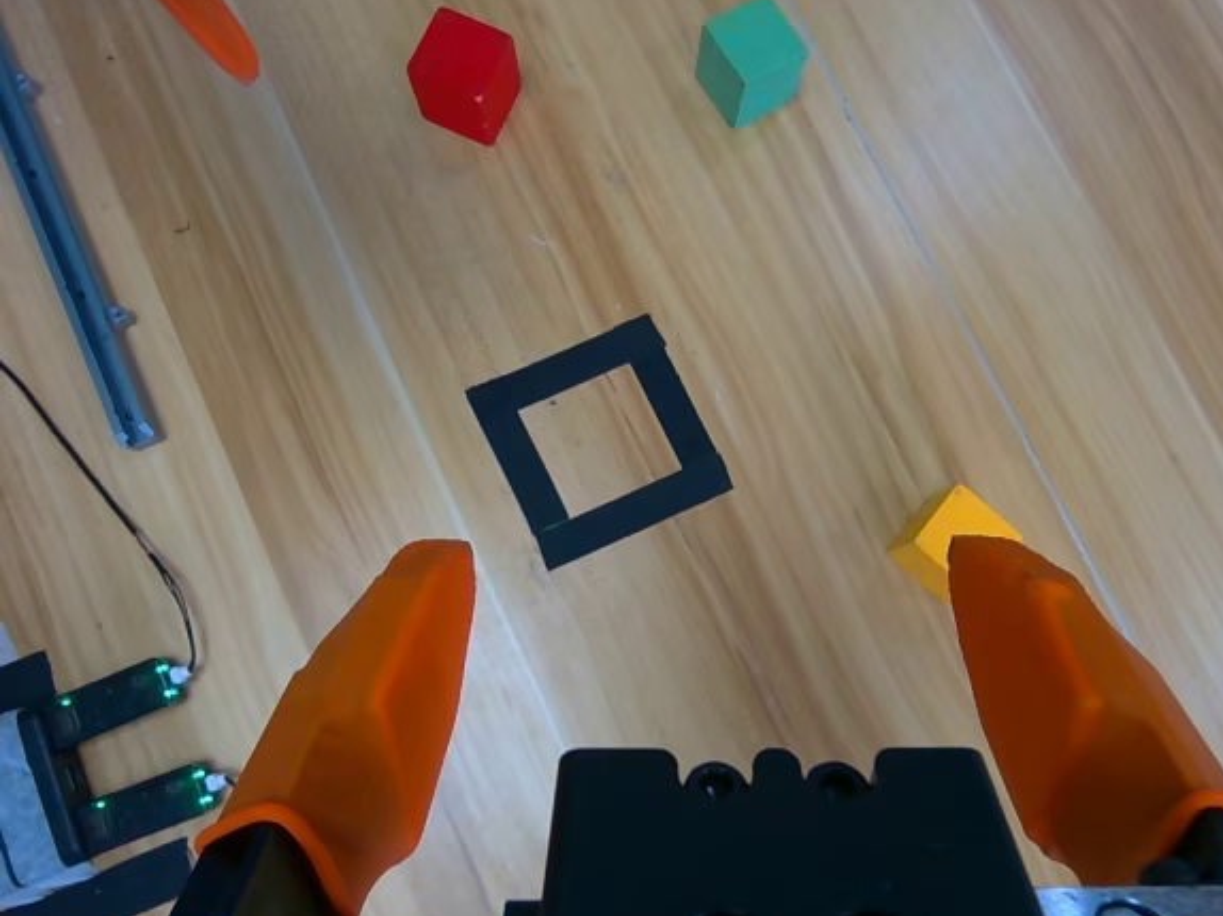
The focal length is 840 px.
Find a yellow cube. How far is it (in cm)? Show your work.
Position in the image: (959, 512)
Edge pixels: (919, 576), (988, 507)
Apparent span = sqrt((988 - 919)**2 + (576 - 507)**2) = 98 px
Actual span ~ 4.6 cm
Distance = focal length * actual span / apparent span = 840 * 4.6 / 98 = 39.4 cm
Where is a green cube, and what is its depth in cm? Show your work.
Position in the image: (751, 64)
Edge pixels: (706, 88), (793, 30)
Apparent span = sqrt((793 - 706)**2 + (88 - 30)**2) = 105 px
Actual span ~ 5.3 cm
Distance = focal length * actual span / apparent span = 840 * 5.3 / 105 = 42.4 cm
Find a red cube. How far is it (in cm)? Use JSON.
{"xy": [461, 71], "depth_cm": 40.7}
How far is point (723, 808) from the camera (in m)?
0.08
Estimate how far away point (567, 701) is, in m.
0.41
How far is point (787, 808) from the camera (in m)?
0.08
